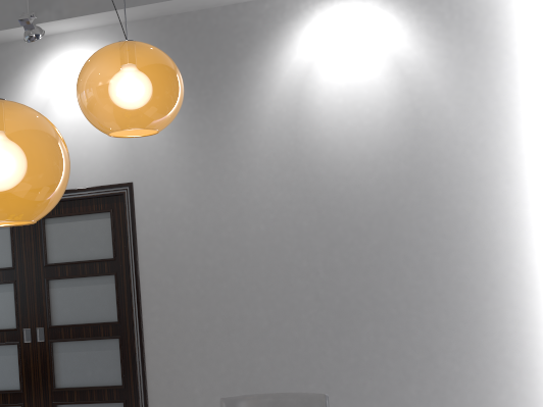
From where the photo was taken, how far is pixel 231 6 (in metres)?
6.22

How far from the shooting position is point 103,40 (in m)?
6.49

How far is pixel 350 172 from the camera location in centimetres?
592

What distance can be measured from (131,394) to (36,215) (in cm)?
434

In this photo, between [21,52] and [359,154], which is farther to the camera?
[21,52]

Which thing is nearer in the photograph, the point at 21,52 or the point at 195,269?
the point at 195,269

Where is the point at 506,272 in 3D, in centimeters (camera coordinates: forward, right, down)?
(561, 145, 43)

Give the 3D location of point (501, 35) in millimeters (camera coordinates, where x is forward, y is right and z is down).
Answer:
(5689, 1437, -1051)

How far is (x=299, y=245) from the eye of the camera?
19.7 feet

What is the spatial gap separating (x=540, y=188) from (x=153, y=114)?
3.34 meters

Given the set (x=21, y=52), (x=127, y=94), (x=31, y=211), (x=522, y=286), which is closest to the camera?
(x=31, y=211)

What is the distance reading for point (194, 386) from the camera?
6162 mm

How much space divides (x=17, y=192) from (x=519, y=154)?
412cm

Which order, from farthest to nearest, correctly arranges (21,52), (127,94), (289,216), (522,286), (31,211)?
(21,52) → (289,216) → (522,286) → (127,94) → (31,211)

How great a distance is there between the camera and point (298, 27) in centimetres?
607

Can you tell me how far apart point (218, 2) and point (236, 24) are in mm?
190

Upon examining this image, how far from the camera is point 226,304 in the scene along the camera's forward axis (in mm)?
6126

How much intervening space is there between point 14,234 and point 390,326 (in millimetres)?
2843

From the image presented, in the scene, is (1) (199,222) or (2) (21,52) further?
(2) (21,52)

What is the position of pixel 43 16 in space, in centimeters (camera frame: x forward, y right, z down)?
(630, -159, -130)

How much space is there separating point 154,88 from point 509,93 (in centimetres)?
334

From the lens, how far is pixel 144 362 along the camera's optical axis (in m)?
6.27

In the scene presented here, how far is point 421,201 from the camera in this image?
5.78 metres
